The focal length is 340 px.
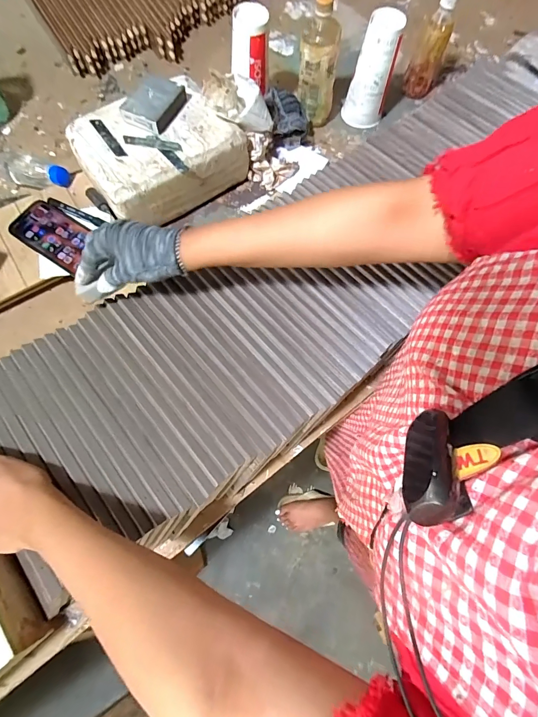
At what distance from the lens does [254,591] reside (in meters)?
1.21

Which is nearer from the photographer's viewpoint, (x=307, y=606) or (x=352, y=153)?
(x=352, y=153)

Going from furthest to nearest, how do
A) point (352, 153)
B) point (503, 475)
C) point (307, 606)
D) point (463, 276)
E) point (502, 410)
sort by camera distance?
point (307, 606) → point (352, 153) → point (463, 276) → point (502, 410) → point (503, 475)

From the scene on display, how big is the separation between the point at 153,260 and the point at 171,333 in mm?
111

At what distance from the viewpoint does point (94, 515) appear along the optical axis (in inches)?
14.81

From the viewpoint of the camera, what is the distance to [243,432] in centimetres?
41.6

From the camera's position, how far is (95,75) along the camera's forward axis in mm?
757

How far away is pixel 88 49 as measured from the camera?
0.73m

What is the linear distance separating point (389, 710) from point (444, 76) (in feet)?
3.71

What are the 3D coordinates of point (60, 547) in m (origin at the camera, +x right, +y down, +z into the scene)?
(-0.180, 0.163, 0.296)

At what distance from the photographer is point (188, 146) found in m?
0.59

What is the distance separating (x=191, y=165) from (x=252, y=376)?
389 millimetres

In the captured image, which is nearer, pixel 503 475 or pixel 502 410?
pixel 503 475

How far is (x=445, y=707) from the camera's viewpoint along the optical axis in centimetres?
16.2

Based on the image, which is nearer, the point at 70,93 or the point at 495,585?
the point at 495,585

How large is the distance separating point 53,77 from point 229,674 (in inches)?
43.06

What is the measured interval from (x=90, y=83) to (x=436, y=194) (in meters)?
0.86

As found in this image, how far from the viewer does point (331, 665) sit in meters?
0.21

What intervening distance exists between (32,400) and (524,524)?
498 millimetres

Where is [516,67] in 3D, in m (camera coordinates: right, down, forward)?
(0.483, -0.568, 0.670)

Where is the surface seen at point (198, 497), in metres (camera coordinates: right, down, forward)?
(-0.079, 0.156, 0.387)

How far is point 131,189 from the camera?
55.4cm

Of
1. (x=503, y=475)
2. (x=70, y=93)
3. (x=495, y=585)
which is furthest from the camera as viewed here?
(x=70, y=93)
